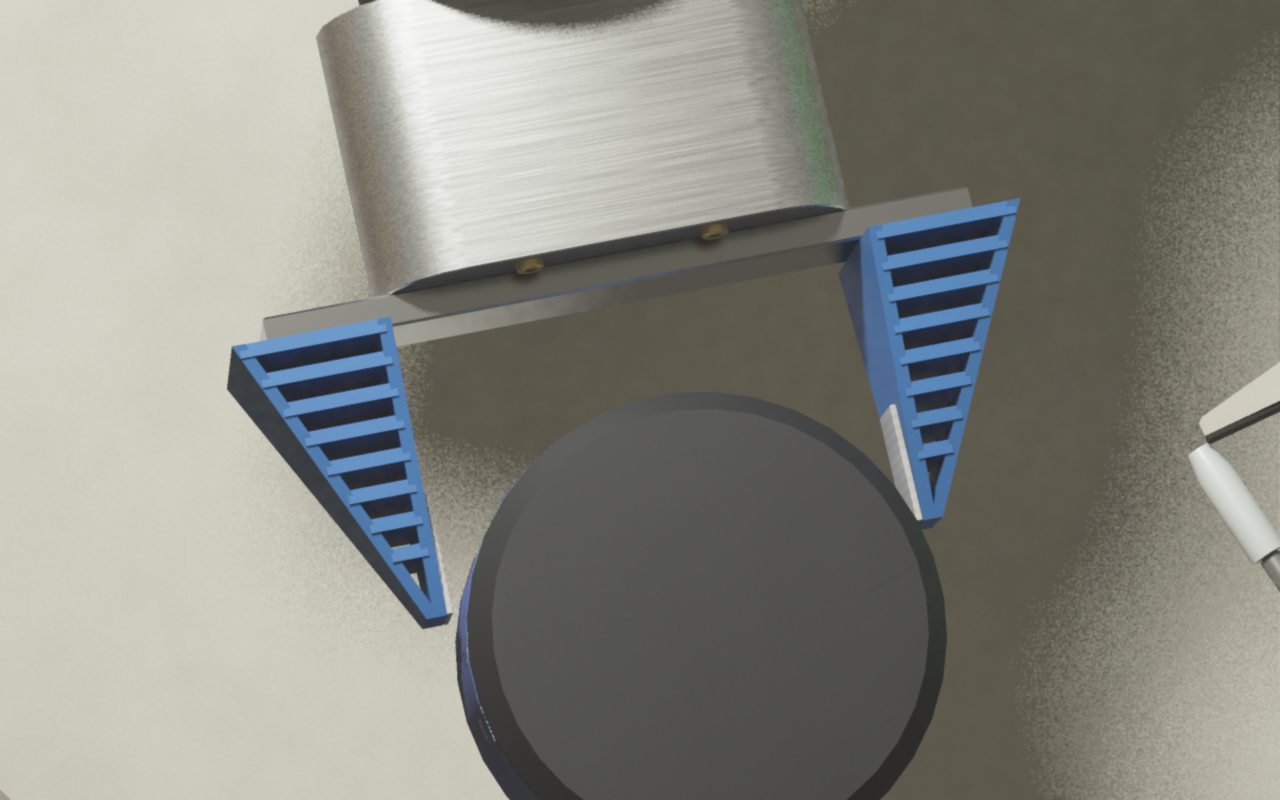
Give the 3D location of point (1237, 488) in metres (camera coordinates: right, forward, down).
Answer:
(0.134, 1.000, 0.020)

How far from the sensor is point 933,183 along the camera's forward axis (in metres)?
1.12

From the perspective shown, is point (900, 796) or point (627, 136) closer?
point (627, 136)

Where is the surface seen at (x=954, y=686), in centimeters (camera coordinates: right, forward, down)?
(7.6, 108.1, 6.9)

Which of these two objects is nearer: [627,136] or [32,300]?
[627,136]

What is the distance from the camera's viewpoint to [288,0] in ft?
3.75

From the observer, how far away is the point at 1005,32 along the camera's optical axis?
113.9cm

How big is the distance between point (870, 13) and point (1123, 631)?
174 millimetres

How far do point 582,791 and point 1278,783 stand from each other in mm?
343

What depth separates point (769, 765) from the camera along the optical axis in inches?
30.55

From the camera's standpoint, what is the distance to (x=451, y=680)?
3.551 feet

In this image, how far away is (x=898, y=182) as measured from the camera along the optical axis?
1.12 m

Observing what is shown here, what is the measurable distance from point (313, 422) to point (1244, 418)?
0.28 m

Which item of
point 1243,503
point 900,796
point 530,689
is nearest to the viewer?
point 530,689

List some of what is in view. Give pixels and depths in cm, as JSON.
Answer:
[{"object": "can", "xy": [701, 613], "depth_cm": 78.1}]

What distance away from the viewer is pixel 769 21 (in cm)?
80.8

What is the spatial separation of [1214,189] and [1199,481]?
14.1 centimetres

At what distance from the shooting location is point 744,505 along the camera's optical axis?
786 millimetres
